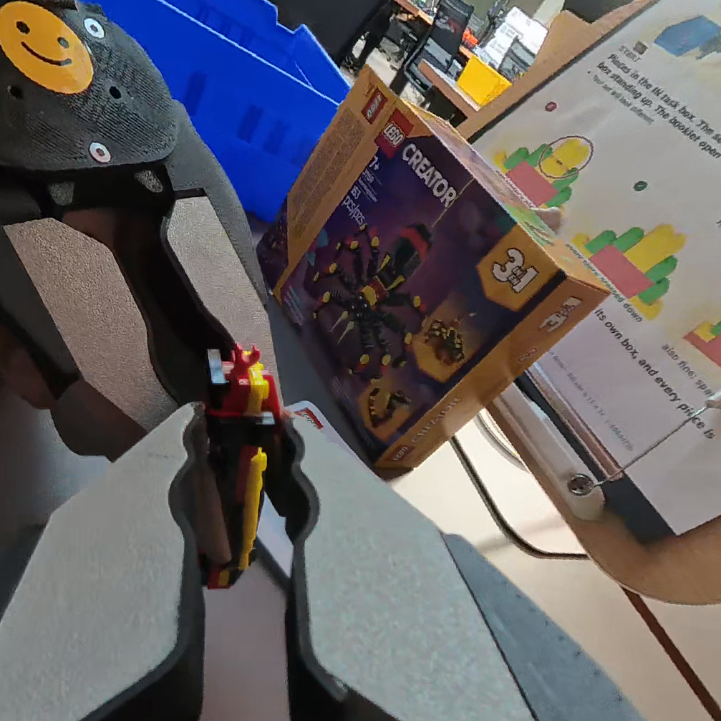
Along the viewing direction, how far away is the spot at pixel (64, 86)? Use cm. Tell me briefly.
The camera is 15.7 centimetres from the spot at pixel (64, 86).

Say how far the spot at pixel (281, 192) is from the spot at pixel (64, 86). Use cm. Tell me briefly.
Just about 34.5 centimetres.

What's the z-distance of the spot at pixel (303, 389) from the camera? Use cm. Tell me briefly.
It's roughly 35.8 centimetres from the lens.

What's the depth to the spot at pixel (545, 545)? Use cm. Tell me briefly.
39.5 centimetres or so.

Quick one: depth of the spot at pixel (351, 715)? Use cm. Tell me briefly.
Around 6.2 centimetres.

Which one's further back, the spot at pixel (449, 13) or the spot at pixel (281, 192)? Tell me briefly.
The spot at pixel (449, 13), I'd say.

Can you tell if the spot at pixel (606, 325) is more than 60 centimetres away from the camera? (Y/N)
N

